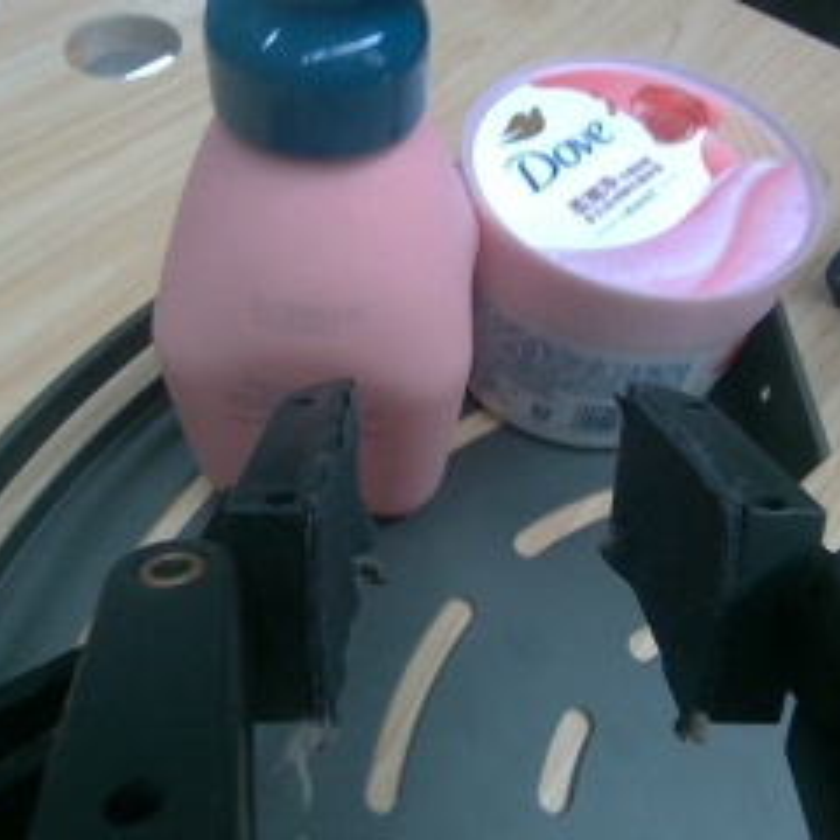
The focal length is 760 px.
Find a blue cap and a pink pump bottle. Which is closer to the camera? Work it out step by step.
Blue cap: at (313, 61), depth ≈ 11.9 cm
Pink pump bottle: at (313, 288), depth ≈ 14.1 cm
Comparison: 11.9 < 14.1
Closer: blue cap
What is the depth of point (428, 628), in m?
0.201
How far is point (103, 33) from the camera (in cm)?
34.1
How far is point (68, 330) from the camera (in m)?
0.246
